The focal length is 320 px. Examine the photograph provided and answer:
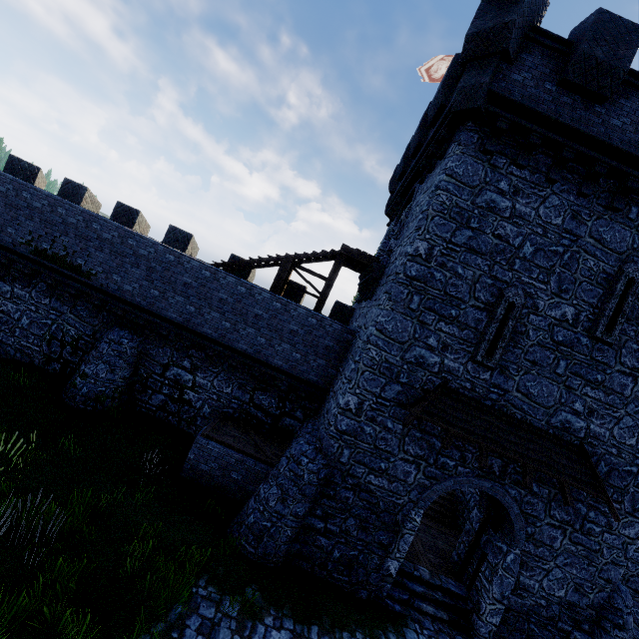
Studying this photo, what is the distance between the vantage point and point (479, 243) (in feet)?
30.5

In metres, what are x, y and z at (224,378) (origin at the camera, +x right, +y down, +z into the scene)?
(-3.88, 2.42, 13.01)

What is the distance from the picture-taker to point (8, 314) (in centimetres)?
1297

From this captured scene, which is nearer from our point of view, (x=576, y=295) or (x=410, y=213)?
(x=576, y=295)

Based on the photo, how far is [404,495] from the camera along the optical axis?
944 cm

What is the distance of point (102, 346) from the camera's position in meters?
12.1

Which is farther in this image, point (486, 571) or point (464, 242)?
point (486, 571)

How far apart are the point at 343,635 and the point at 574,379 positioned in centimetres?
910

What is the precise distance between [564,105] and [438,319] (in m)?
6.69

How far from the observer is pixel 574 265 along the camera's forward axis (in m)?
9.29

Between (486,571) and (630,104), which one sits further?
(486,571)

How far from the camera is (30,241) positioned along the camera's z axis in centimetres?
1242

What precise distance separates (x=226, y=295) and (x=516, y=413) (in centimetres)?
1058

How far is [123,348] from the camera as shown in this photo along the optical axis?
40.2 feet

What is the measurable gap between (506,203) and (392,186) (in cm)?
1073

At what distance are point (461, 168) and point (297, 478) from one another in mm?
10083

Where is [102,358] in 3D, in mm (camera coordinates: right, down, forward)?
(-8135, 1477, 11969)

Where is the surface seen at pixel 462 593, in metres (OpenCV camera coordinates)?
(4.53, 8.66, 10.09)

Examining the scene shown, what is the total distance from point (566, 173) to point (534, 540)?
1080 cm

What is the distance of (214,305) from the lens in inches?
490

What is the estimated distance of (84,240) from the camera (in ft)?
40.7
